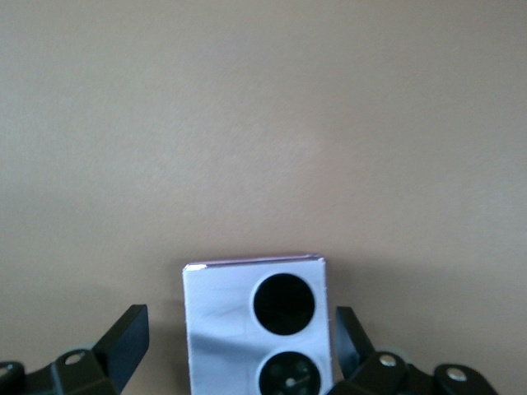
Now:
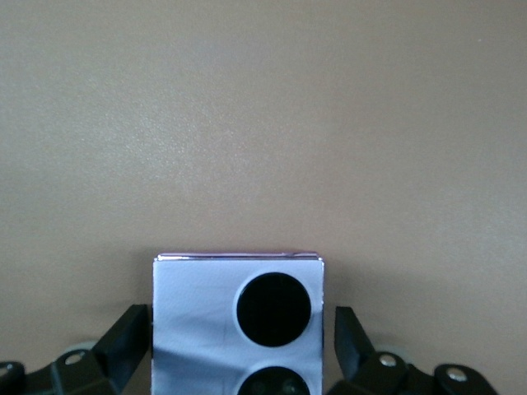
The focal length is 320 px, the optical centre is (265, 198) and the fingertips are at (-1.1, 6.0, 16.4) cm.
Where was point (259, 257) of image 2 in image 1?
[269, 261]
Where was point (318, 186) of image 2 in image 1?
[316, 195]
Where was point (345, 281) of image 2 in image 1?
[347, 275]
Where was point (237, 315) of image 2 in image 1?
[254, 311]
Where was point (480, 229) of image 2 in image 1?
[470, 221]
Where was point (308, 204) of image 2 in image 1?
[309, 211]
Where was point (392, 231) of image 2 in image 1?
[387, 229]
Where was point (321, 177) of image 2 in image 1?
[319, 186]
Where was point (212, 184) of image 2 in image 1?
[225, 202]
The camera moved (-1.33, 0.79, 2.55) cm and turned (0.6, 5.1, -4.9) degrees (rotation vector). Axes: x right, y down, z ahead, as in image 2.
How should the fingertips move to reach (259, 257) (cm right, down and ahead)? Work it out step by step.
Same point in image 1: (269, 261)
Lens distortion: small
Without the rotation = (269, 261) rotated by (-0.6, -5.1, 4.9) degrees = (235, 264)
Disparity in x = 235 - 259 = -24 px
Pixels from centre = 235 - 265 = -30 px
Depth = (focal length * move right - pixels from centre * move ahead) / disparity = (320 * (-1.33) - (-30) * 2.55) / (-24) = (-425.6 - (-76.5)) / (-24) = -349.1 / (-24) = 14.5 cm
Right of the camera = (x - centre x) * depth / focal length = (259 - 265) * 14.5 / 320 = -0.3 cm
Down from the camera = (y - centre y) * depth / focal length = (257 - 198) * 14.5 / 320 = 2.7 cm
Offset = (right, down, depth) - fingertips = (-0.3, 2.7, 14.5) - (-1.1, 6.0, 16.4) = (0.8, -3.3, -1.9) cm
Between the fingers? no
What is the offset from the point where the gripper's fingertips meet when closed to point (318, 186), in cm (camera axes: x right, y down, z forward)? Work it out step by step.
Same point in image 1: (316, 195)
Lens distortion: small
Without the rotation = (316, 195) rotated by (-0.6, -5.1, 4.9) degrees = (287, 201)
Disparity in x = 287 - 318 = -31 px
Pixels from centre = 287 - 265 = 22 px
Depth = (focal length * move right - pixels from centre * move ahead) / disparity = (320 * (-1.33) - 22 * 2.55) / (-31) = (-425.6 - 56.1) / (-31) = -481.7 / (-31) = 15.5 cm
Right of the camera = (x - centre x) * depth / focal length = (318 - 265) * 15.5 / 320 = 2.6 cm
Down from the camera = (y - centre y) * depth / focal length = (186 - 198) * 15.5 / 320 = -0.6 cm
Offset = (right, down, depth) - fingertips = (2.6, -0.6, 15.5) - (-1.1, 6.0, 16.4) = (3.7, -6.6, -0.9) cm
Between the fingers? no
